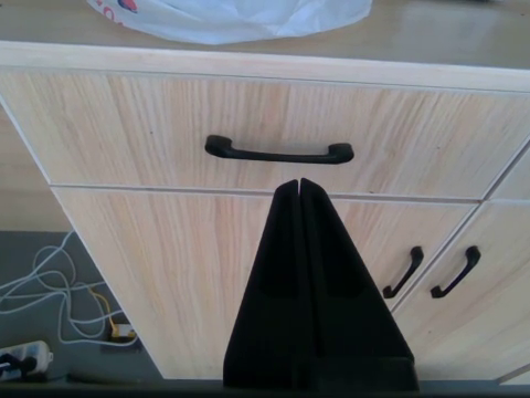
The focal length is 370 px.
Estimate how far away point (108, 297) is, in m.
1.098
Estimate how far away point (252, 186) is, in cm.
32.0
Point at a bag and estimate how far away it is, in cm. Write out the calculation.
Pixel: (230, 17)
Edges: (116, 22), (354, 22)
Span in the image = 354 − 116 = 238 px
True span ≈ 15.9 cm
Depth = focal length × true span ÷ span in the image = 370 × 15.9 ÷ 238 = 24.7 cm
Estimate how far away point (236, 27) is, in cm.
23.3
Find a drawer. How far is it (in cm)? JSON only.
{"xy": [119, 132], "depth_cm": 26.9}
